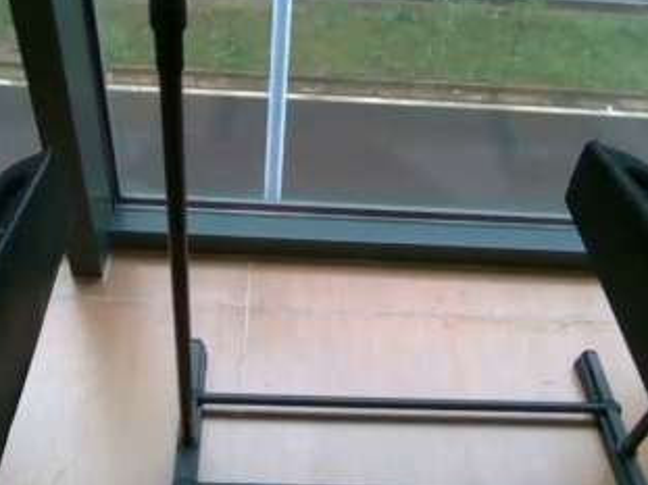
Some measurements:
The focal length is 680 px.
Prompt: How far does the spot at (165, 392) lie from the point of view of this shot, in metres? Reply in plain English.
Response: The spot at (165, 392) sits about 1.25 metres away.

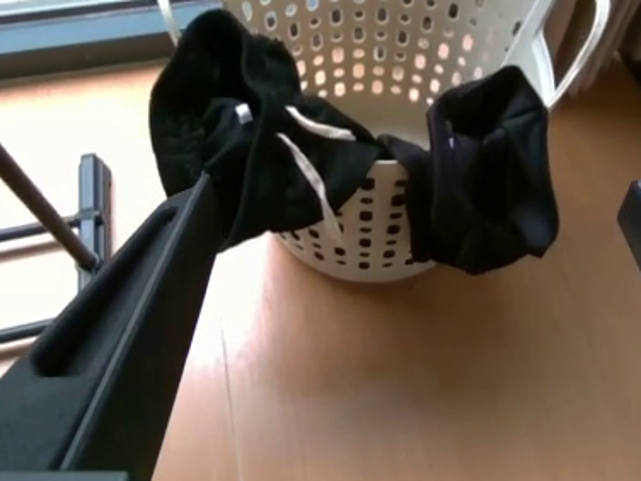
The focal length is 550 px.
Prompt: How far does the spot at (467, 370) lie from the point of view of this shot, in metres? Reply in plain English.
Response: The spot at (467, 370) sits about 0.75 metres away.

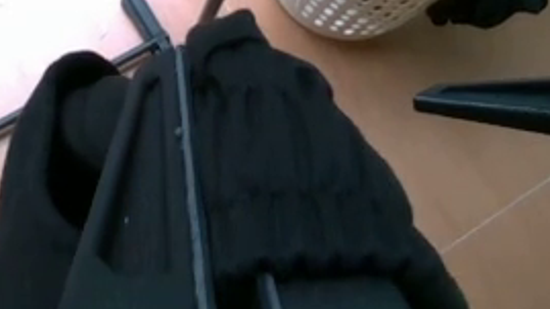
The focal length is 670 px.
Prompt: How far does the spot at (101, 7) lie from the point of view of this shot, in metres? Reply in plain English.
Response: The spot at (101, 7) sits about 1.26 metres away.

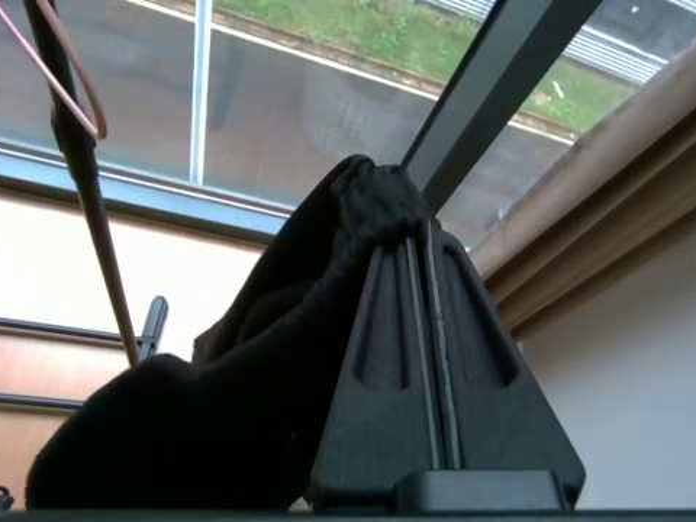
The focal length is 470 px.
Prompt: How far does the spot at (84, 300) lie from the point of view of this shot, in metres? Reply in plain English.
Response: The spot at (84, 300) sits about 1.16 metres away.

